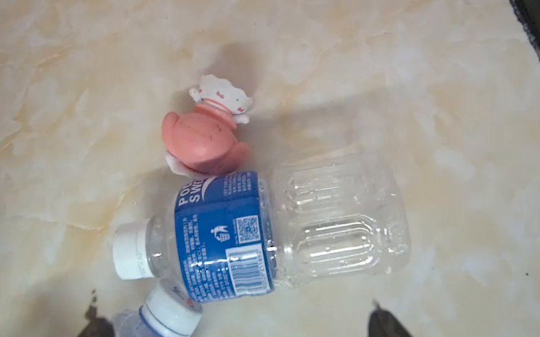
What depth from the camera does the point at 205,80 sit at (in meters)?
0.259

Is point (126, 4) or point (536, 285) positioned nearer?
point (536, 285)

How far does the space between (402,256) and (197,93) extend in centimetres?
16.3

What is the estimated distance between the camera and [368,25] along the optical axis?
0.945ft

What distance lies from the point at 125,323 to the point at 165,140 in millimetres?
104

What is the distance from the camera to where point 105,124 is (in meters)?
0.292

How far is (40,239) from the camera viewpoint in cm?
28.6

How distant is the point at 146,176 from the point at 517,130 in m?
0.251

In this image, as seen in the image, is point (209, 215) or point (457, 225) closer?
point (209, 215)

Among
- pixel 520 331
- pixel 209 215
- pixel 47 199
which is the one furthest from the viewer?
pixel 47 199

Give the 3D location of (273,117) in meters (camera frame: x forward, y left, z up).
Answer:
(0.285, -0.002, 0.035)

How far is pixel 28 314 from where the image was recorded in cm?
28.1

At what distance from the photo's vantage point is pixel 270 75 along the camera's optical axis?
0.288 meters

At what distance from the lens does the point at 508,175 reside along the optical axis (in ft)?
0.907

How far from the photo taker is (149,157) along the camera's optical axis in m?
0.287

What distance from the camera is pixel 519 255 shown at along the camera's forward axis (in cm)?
27.2

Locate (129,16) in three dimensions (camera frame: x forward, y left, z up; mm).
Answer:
(300, 111, 111)

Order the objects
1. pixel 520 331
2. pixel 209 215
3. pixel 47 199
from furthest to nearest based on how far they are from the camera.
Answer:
1. pixel 47 199
2. pixel 520 331
3. pixel 209 215

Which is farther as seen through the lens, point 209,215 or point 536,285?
point 536,285

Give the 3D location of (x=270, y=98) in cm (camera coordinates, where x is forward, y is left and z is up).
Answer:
(28.6, 0.0, 4.8)

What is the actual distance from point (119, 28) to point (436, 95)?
237 mm

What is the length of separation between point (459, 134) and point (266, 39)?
145mm

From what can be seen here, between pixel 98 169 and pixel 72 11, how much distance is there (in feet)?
0.405
